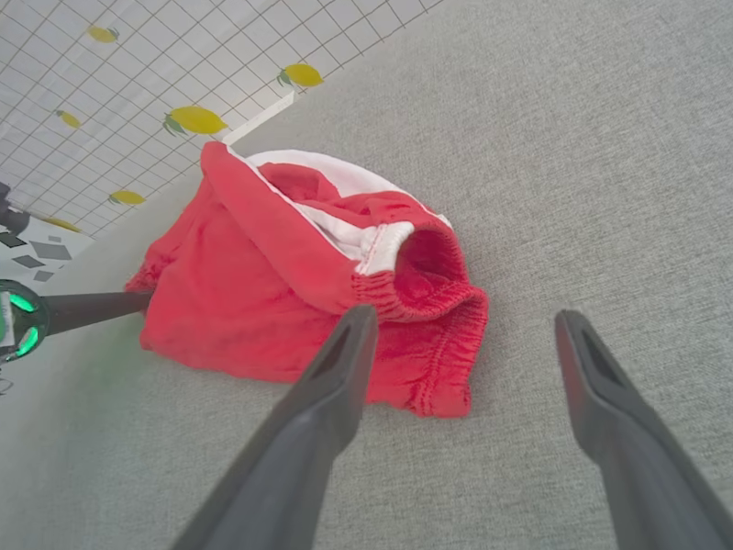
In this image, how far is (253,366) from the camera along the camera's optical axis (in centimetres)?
25.5

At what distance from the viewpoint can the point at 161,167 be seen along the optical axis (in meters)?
1.15

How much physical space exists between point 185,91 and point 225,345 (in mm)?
853

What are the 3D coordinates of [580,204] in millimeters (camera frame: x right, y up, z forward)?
(92, 30, 183)

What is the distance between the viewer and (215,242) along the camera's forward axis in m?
0.33

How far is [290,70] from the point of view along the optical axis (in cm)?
91.8

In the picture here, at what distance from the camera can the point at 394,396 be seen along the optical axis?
182 mm

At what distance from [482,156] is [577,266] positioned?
86mm

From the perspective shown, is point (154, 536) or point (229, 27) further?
point (229, 27)

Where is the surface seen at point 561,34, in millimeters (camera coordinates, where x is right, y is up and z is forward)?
(108, 134, 236)

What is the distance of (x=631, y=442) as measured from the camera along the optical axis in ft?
0.22

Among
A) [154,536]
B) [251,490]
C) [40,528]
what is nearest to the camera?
[251,490]

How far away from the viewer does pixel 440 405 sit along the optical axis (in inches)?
6.69

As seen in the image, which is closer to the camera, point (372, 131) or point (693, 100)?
point (693, 100)

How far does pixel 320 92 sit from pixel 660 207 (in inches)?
12.41

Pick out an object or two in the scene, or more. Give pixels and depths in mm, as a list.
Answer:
- elastic waistband (429, 318): 177 mm

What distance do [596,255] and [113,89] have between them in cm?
104.9

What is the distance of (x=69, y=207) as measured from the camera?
1276 millimetres
